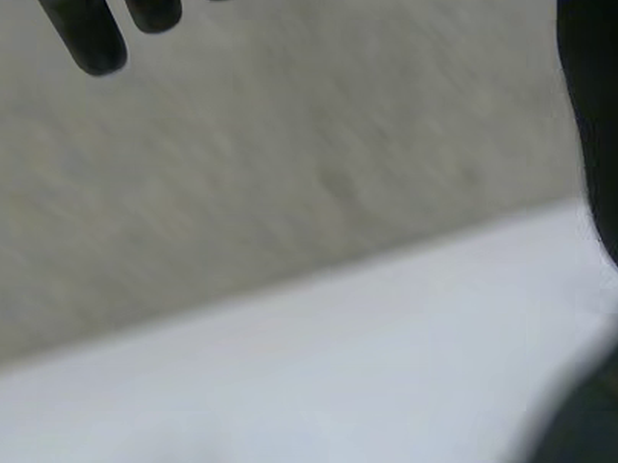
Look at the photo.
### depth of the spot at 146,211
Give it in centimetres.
It's 65.0 centimeters away.

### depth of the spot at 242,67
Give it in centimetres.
It's 65.4 centimeters away.

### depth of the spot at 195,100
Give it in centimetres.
It's 64.4 centimeters away.

